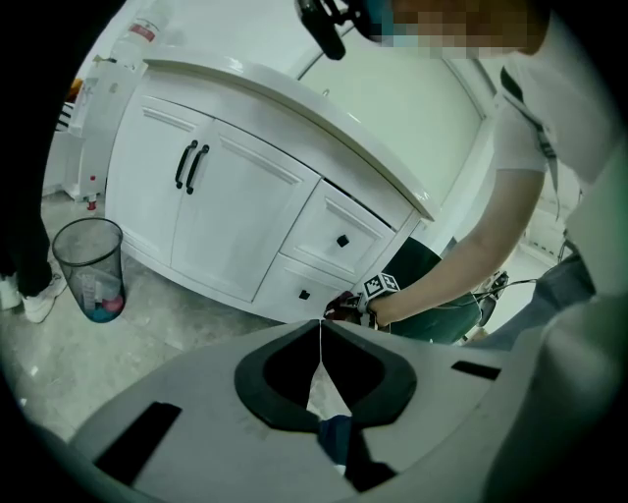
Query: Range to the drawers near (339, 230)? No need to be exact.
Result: Roughly 40 cm
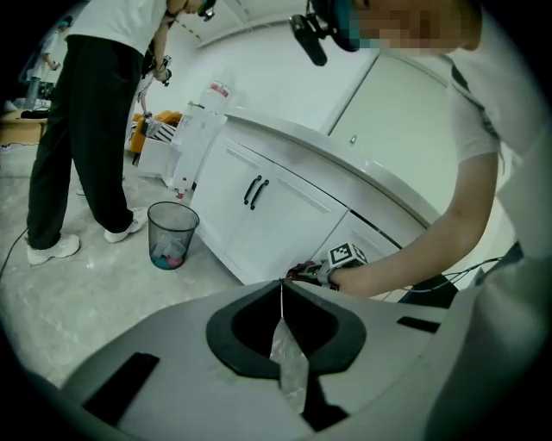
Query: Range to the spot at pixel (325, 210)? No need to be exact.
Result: Roughly 38 cm
